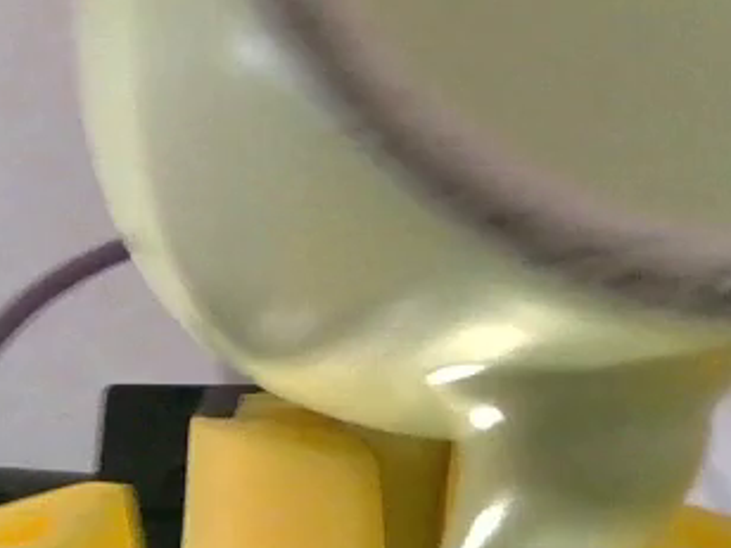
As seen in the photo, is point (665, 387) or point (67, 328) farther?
point (67, 328)

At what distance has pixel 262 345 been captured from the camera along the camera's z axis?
73 mm

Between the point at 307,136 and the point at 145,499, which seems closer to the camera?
the point at 307,136

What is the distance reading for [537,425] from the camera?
6.1 cm

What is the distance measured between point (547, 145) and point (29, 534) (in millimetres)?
58

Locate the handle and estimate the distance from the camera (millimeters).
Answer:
(551,546), 66 millimeters

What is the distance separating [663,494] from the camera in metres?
0.063

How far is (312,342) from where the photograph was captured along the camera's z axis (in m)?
0.068

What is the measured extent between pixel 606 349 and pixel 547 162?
0.040ft

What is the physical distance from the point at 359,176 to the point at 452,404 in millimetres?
20

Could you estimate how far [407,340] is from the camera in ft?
0.196

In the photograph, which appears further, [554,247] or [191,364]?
[191,364]

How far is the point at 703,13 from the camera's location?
0.161 feet

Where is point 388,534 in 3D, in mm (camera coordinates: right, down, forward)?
(3, 30, 111)

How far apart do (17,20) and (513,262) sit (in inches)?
22.97

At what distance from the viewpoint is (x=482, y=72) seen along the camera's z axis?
48mm

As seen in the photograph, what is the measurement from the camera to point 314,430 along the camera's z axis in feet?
0.400

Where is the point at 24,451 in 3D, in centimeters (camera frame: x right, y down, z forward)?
(-23.7, 12.3, 66.3)
